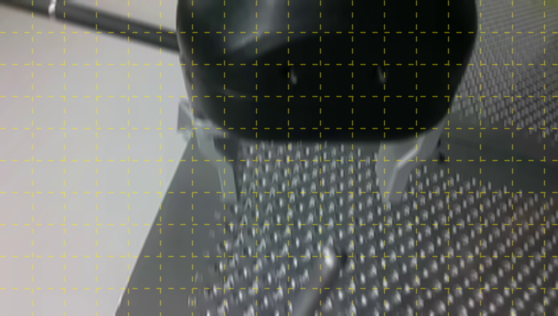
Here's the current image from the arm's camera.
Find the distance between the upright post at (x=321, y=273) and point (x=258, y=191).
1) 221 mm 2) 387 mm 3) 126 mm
1)
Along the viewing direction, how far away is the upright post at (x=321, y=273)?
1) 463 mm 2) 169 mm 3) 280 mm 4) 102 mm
2)
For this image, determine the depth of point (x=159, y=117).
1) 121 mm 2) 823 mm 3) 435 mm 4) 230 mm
3)
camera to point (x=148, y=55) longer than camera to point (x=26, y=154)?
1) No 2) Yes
2)
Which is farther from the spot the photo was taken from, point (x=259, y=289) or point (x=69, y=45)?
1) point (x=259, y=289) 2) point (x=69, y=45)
2)
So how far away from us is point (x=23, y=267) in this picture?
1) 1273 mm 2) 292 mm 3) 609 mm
2)
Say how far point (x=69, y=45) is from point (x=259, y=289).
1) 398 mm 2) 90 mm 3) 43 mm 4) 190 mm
1)
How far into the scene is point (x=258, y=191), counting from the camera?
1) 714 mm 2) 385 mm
2)
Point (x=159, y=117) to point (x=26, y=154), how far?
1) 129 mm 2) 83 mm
1)
